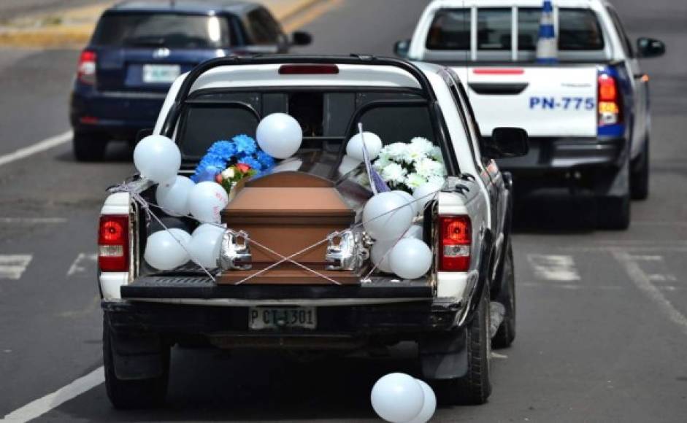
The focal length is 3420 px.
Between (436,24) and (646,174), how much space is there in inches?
120

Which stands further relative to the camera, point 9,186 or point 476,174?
point 9,186

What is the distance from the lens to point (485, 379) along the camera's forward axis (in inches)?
634

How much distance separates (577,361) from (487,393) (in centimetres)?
251

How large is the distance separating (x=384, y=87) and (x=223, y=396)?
5.68ft

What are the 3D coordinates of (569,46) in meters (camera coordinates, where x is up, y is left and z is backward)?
(1.48, -2.02, -30.48)

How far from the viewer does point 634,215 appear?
31400 mm

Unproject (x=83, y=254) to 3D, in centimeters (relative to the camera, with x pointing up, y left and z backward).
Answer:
(-34, 202, -2657)

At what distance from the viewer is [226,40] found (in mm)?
36307

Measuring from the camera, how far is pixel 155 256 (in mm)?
15203

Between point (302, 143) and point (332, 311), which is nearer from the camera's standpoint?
point (332, 311)

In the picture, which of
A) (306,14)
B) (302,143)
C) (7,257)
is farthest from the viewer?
(306,14)

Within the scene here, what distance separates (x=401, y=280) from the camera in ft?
48.9

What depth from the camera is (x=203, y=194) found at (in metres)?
15.5

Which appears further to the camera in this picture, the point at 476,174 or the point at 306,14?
the point at 306,14

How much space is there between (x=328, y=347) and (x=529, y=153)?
42.8 feet

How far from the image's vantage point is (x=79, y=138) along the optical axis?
37180 millimetres

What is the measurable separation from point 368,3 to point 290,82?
57172mm

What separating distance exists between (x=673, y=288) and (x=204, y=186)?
8.65 metres

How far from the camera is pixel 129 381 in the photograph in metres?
16.0

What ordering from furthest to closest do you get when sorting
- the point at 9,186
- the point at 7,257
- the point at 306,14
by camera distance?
the point at 306,14 > the point at 9,186 > the point at 7,257

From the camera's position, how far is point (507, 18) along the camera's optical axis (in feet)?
100

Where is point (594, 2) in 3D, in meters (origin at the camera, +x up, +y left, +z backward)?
(1.84, -2.21, -30.08)
